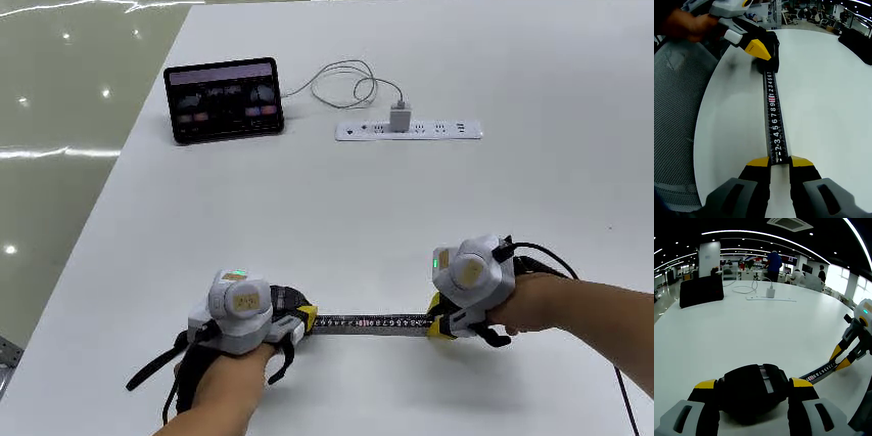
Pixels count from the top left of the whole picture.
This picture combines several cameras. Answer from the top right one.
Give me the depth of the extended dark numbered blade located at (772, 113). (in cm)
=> 14.0 centimetres
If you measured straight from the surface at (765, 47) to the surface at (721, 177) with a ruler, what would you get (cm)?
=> 23.3 centimetres
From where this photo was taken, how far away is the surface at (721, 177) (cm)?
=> 11.8 centimetres
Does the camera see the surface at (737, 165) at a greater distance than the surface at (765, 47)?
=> no
